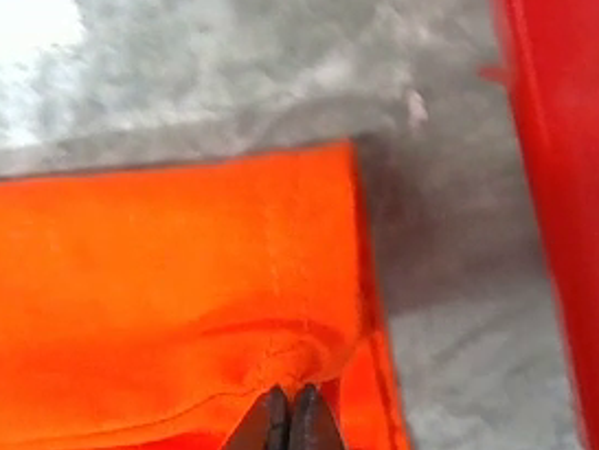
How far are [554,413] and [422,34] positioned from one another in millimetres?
97

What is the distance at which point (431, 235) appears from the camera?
0.654 ft

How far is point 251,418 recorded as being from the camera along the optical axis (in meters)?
0.13

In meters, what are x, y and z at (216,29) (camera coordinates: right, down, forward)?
(-0.018, -0.041, 0.190)

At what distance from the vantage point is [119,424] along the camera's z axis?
0.20 metres

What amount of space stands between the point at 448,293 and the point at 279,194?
0.05 meters

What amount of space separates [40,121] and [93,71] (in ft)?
0.05

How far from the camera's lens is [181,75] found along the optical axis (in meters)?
0.19

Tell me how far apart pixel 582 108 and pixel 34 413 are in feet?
0.48

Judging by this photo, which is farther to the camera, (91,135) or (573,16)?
(91,135)

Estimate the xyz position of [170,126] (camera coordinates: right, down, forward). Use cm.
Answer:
(-2.8, -2.1, 19.4)

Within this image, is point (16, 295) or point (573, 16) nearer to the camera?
point (573, 16)

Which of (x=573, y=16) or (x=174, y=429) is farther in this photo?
(x=174, y=429)

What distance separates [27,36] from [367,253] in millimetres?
88

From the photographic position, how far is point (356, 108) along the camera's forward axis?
7.61 inches

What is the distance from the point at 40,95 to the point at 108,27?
21 millimetres

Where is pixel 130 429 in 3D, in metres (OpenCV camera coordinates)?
(-0.040, 0.048, 0.200)

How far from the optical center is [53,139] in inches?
7.67

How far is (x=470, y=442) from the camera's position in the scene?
210 mm

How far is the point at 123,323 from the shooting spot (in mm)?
203

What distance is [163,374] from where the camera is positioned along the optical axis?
7.88 inches
